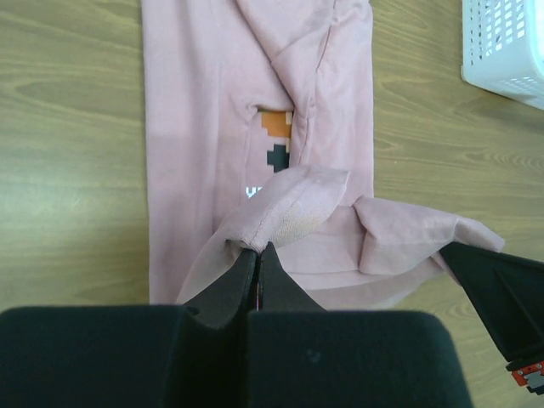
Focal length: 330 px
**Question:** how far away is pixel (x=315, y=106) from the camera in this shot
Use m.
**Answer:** 0.335 m

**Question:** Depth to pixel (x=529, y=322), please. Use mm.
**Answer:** 194 mm

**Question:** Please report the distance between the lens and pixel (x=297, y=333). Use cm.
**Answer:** 3.2 cm

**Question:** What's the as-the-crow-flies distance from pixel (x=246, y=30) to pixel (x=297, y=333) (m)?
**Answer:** 0.327 m

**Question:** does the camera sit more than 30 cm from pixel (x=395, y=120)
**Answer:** Yep

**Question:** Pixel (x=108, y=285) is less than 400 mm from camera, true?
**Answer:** Yep

